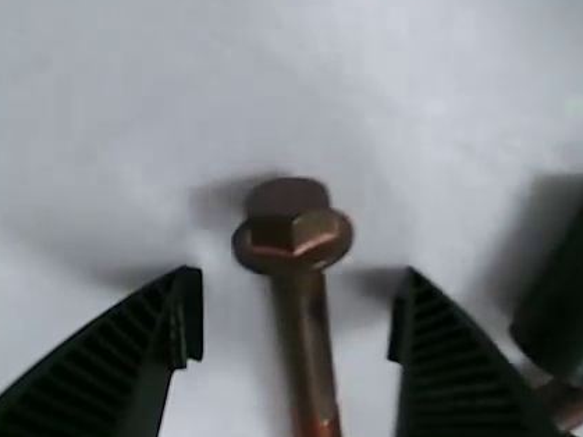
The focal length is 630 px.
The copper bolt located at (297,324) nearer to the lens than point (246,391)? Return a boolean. true
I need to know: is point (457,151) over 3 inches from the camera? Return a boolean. true
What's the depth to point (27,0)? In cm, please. Point (27,0) sits about 9.9 centimeters away.
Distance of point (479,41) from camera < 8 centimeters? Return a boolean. false
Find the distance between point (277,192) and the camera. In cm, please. About 11.0 centimeters.
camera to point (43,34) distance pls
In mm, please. 102 millimeters or so.
